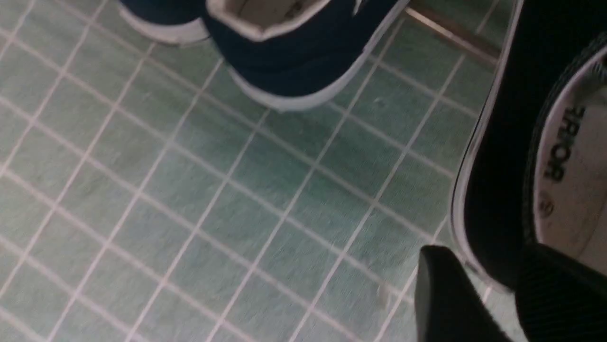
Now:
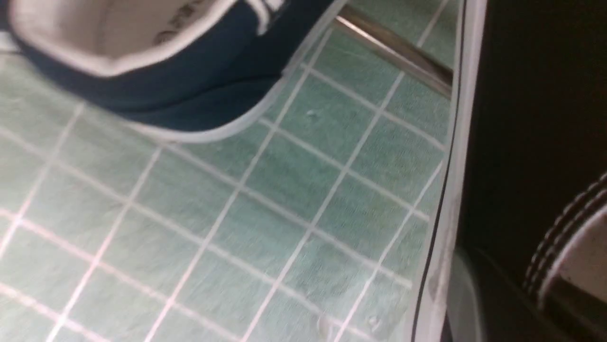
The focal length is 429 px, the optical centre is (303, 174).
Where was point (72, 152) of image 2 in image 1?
[183, 138]
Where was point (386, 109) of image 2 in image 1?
[443, 95]
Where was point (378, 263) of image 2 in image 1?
[434, 235]
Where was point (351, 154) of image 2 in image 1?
[412, 136]
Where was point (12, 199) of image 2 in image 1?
[136, 176]
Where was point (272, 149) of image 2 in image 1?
[344, 133]
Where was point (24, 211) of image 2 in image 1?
[144, 186]
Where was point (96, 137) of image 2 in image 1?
[202, 125]
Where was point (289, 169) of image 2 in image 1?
[357, 150]
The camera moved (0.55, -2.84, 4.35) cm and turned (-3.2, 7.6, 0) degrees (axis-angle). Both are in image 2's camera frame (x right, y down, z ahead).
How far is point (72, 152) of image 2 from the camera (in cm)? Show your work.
In image 1: (183, 138)
Lens distortion: small
With the camera's turn undone = (183, 138) rotated by (3.2, -7.6, 0) degrees = (118, 111)
Parallax in x = 118 - 72 = 46 px
Pixels from centre = 118 - 303 = -185 px
Depth = (focal length · move right - pixels from centre · move ahead) / parallax = (429 · 0.55 - (-185) · 4.35) / 46 = (235.95 - (-804.75)) / 46 = 1040.7 / 46 = 22.6 cm
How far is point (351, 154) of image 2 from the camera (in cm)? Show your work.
In image 1: (412, 136)
Lens distortion: small
With the camera's turn undone = (412, 136) rotated by (3.2, -7.6, 0) degrees = (354, 113)
Parallax in y = 113 - 154 = -41 px
Pixels from centre = 113 - 174 = -61 px
Depth = (focal length · move down - pixels from centre · move ahead) / parallax = (429 · (-2.84) - (-61) · 4.35) / (-41) = (-1218.36 - (-265.35)) / (-41) = -953.01 / (-41) = 23.2 cm
